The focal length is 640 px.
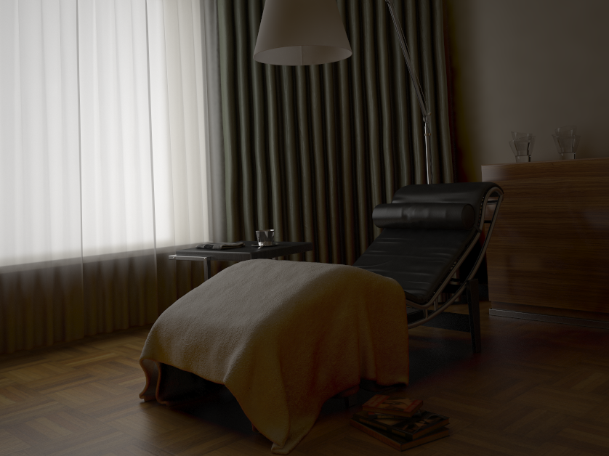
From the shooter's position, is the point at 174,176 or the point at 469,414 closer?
the point at 469,414

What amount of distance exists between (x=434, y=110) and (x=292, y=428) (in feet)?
8.60

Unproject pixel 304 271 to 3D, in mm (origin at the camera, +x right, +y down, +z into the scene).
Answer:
(2, 162, 2474)

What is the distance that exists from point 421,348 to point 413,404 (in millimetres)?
1018

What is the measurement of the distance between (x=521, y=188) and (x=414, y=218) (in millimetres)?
802

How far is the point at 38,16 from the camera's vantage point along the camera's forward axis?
3.44 metres

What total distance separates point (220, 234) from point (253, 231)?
0.76 ft

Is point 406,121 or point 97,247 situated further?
point 406,121

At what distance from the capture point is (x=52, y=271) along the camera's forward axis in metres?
3.55

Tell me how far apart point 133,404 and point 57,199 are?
144 cm

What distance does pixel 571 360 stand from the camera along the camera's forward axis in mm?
2875

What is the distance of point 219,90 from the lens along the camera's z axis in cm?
429

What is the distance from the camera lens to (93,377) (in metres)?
3.02

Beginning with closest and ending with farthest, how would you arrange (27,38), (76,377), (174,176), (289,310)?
(289,310) → (76,377) → (27,38) → (174,176)

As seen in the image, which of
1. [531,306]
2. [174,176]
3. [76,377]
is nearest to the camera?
[76,377]

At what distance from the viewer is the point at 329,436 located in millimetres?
2195

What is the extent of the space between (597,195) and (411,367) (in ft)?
4.57

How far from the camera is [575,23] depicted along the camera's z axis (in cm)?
374

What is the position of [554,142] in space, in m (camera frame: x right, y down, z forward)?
(1.42, -0.48, 3.58)

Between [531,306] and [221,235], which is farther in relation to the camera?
[221,235]

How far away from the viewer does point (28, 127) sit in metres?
3.42

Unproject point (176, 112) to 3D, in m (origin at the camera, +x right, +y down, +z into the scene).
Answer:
(-0.82, -0.74, 4.07)

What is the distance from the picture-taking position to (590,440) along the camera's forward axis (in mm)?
2038
